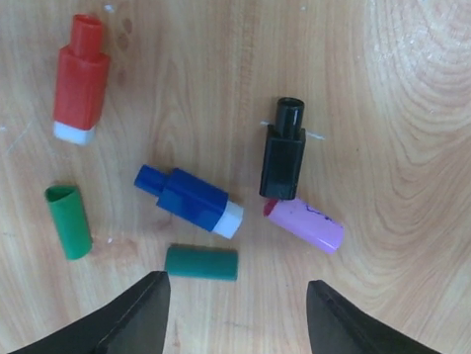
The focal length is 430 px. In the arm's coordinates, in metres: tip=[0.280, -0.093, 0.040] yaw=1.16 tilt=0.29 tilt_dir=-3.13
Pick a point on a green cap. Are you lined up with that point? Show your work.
Green cap: at (62, 196)
Spot straight below the gripper: (246, 233)
Offset right in the picture ≈ -0.073 m
Offset up in the picture ≈ 0.015 m
Picture right, in the arm's axes = (cos(yaw), sin(yaw)) = (cos(1.16), sin(1.16)) = (0.399, 0.917)
Picture up, in the arm's axes = (-sin(yaw), cos(yaw)) = (-0.917, 0.399)
Move = offset right * picture right + offset up * picture up = -0.073 * (0.399, 0.917) + 0.015 * (-0.917, 0.399) = (-0.043, -0.061) m
Target = tip + move = (0.280, -0.093) + (-0.043, -0.061) = (0.237, -0.154) m
Distance to move = sqrt((-0.043)^2 + (-0.061)^2) = 0.075 m
Lined up (within 0.02 m)? 0.075 >= 0.02, so no
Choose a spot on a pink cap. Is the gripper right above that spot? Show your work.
Pink cap: at (289, 214)
Spot straight below the gripper: (246, 233)
Offset right in the picture ≈ 0.017 m
Offset up in the picture ≈ 0.018 m
Picture right, in the arm's axes = (cos(yaw), sin(yaw)) = (cos(1.16), sin(1.16)) = (0.399, 0.917)
Picture up, in the arm's axes = (-sin(yaw), cos(yaw)) = (-0.917, 0.399)
Move = offset right * picture right + offset up * picture up = 0.017 * (0.399, 0.917) + 0.018 * (-0.917, 0.399) = (-0.010, 0.023) m
Target = tip + move = (0.280, -0.093) + (-0.010, 0.023) = (0.270, -0.070) m
Distance to move = sqrt((-0.010)^2 + 0.023^2) = 0.025 m
Lined up (within 0.02 m)? 0.025 >= 0.02, so no
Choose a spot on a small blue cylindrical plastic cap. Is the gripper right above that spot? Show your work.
Small blue cylindrical plastic cap: at (150, 181)
Spot straight below the gripper: (246, 233)
Offset right in the picture ≈ -0.034 m
Offset up in the picture ≈ 0.027 m
Picture right, in the arm's axes = (cos(yaw), sin(yaw)) = (cos(1.16), sin(1.16)) = (0.399, 0.917)
Picture up, in the arm's axes = (-sin(yaw), cos(yaw)) = (-0.917, 0.399)
Move = offset right * picture right + offset up * picture up = -0.034 * (0.399, 0.917) + 0.027 * (-0.917, 0.399) = (-0.038, -0.020) m
Target = tip + move = (0.280, -0.093) + (-0.038, -0.020) = (0.242, -0.113) m
Distance to move = sqrt((-0.038)^2 + (-0.020)^2) = 0.043 m
Lined up (within 0.02 m)? 0.043 >= 0.02, so no
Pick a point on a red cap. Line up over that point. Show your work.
Red cap: at (83, 62)
Spot straight below the gripper: (246, 233)
Offset right in the picture ≈ -0.050 m
Offset up in the picture ≈ 0.069 m
Picture right, in the arm's axes = (cos(yaw), sin(yaw)) = (cos(1.16), sin(1.16)) = (0.399, 0.917)
Picture up, in the arm's axes = (-sin(yaw), cos(yaw)) = (-0.917, 0.399)
Move = offset right * picture right + offset up * picture up = -0.050 * (0.399, 0.917) + 0.069 * (-0.917, 0.399) = (-0.083, -0.018) m
Target = tip + move = (0.280, -0.093) + (-0.083, -0.018) = (0.197, -0.111) m
Distance to move = sqrt((-0.083)^2 + (-0.018)^2) = 0.085 m
Lined up to begin with (within 0.02 m)? 0.085 >= 0.02, so no
